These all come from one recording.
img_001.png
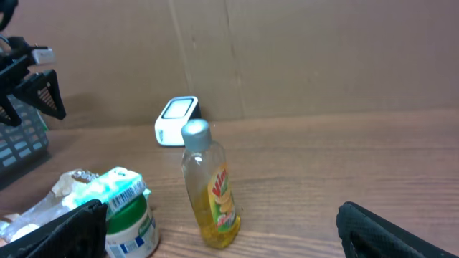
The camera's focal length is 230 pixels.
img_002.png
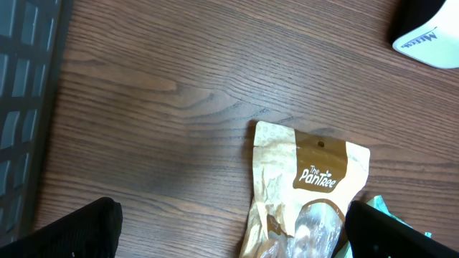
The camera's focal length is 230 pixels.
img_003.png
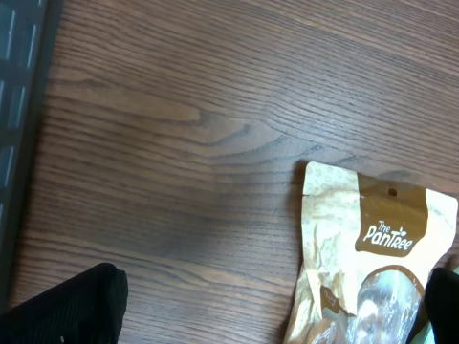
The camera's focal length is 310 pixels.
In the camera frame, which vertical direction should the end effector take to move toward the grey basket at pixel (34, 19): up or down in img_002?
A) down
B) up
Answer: B
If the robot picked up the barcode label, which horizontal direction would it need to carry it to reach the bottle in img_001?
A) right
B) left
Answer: A
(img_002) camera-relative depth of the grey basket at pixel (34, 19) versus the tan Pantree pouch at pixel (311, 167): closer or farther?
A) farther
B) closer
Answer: B
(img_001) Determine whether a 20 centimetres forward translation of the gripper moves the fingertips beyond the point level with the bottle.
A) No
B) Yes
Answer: B
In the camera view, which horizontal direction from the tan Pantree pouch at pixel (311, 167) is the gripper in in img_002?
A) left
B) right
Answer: A
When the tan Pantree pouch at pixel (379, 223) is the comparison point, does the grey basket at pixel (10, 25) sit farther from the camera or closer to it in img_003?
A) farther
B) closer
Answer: B
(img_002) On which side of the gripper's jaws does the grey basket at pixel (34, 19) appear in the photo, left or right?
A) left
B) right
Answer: A
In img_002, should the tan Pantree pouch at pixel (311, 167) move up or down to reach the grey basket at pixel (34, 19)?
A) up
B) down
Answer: A
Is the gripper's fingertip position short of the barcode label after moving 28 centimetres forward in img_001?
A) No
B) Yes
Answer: A
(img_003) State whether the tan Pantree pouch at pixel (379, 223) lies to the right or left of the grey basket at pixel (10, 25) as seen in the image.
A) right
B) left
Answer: A
